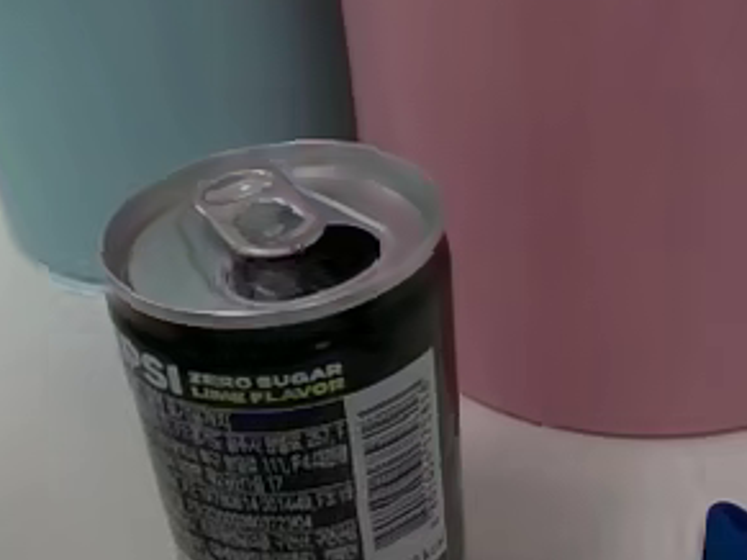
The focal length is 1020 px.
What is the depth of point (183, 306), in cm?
13.6
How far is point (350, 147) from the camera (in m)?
0.166
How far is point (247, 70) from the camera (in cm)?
29.2
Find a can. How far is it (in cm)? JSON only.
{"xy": [299, 455], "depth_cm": 14.0}
